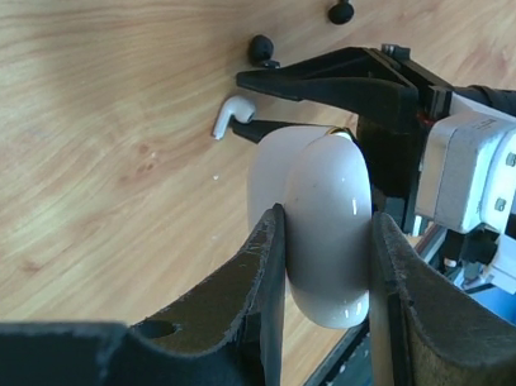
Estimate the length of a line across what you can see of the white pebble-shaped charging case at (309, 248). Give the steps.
True size ~ 5.5 cm
Edges: (309, 125), (309, 319)
Size in the image = 319 - 125 = 194 px
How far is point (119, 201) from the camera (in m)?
0.286
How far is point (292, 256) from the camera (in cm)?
13.8
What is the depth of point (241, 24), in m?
0.330
